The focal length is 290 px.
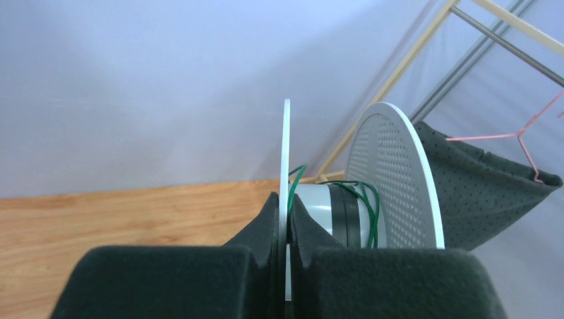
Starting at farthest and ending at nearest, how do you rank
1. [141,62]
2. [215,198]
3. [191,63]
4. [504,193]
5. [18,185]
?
[215,198], [504,193], [18,185], [191,63], [141,62]

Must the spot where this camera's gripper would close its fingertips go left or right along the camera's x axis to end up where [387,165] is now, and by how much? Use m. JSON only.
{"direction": "right", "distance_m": 0.062}

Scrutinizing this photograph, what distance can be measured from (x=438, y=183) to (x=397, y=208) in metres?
0.460

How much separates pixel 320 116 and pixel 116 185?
484 millimetres

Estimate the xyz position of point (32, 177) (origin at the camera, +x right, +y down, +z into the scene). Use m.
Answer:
(-0.451, 0.027, 0.503)

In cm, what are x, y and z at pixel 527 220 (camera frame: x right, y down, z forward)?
(56.0, 13.5, 66.2)

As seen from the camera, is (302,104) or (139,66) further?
(302,104)

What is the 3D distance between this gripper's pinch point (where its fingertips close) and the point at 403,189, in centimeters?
6.2

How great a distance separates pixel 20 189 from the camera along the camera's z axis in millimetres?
510

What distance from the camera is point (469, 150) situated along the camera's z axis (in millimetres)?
530

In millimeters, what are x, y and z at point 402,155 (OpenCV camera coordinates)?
(62, -4, 156)

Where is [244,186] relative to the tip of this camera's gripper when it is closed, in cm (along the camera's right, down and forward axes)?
(-11.3, 4.6, 62.0)

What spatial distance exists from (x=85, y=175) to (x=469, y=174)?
73.6cm

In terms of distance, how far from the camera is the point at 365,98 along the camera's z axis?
0.725 m

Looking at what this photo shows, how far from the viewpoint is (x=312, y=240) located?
8.7 cm

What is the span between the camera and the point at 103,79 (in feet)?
1.387

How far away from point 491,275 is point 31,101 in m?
1.015

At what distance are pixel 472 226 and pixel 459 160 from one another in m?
0.239

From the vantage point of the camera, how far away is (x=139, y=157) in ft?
1.866

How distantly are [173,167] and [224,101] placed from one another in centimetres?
19.8

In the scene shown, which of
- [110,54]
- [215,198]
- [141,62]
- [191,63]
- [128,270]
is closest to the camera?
[128,270]

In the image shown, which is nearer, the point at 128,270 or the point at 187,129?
the point at 128,270

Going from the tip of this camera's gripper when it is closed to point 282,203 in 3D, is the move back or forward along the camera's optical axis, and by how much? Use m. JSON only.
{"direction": "back", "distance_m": 0.032}

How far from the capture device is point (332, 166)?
2.917 ft

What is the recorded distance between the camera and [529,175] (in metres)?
0.553

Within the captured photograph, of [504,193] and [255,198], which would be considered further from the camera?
[255,198]

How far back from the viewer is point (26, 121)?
42.3cm
